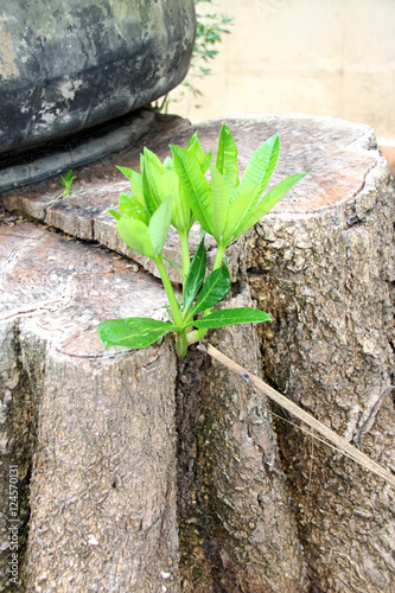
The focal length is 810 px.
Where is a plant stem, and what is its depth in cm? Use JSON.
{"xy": [169, 291], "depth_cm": 93.2}
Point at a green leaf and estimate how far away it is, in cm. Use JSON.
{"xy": [193, 185], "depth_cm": 91.6}
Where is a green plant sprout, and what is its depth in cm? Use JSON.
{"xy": [180, 210], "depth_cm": 94.2}
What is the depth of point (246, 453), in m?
1.095
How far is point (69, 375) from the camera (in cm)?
93.8
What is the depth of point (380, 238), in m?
1.189
